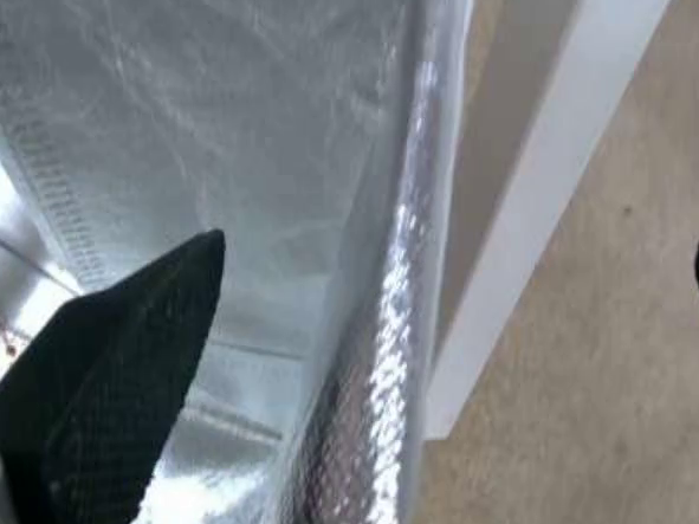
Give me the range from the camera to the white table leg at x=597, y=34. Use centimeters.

approximately 13.0 centimeters

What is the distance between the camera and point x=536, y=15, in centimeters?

approximately 14.9 centimeters

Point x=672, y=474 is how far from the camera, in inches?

approximately 13.2 inches

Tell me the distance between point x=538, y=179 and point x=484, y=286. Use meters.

approximately 0.042 meters

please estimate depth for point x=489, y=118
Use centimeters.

approximately 18.0 centimeters

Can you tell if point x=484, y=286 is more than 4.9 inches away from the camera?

yes

